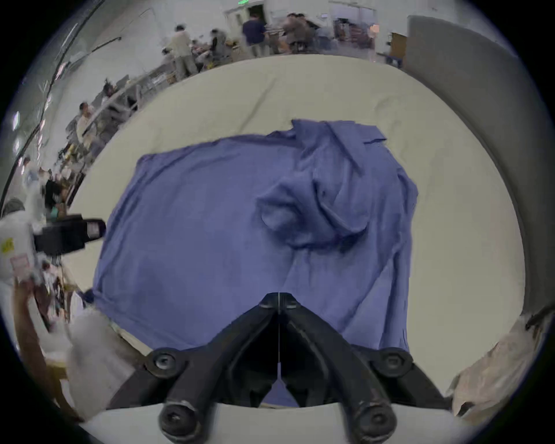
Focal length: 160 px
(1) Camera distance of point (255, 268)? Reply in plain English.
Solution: Estimated at 0.178 metres.
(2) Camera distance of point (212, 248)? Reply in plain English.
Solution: Estimated at 0.194 metres.
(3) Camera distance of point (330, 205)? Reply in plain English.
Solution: Estimated at 0.191 metres.
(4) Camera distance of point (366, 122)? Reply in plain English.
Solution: Estimated at 0.271 metres.
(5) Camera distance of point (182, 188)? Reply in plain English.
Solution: Estimated at 0.248 metres.
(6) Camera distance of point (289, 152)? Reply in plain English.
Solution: Estimated at 0.247 metres.
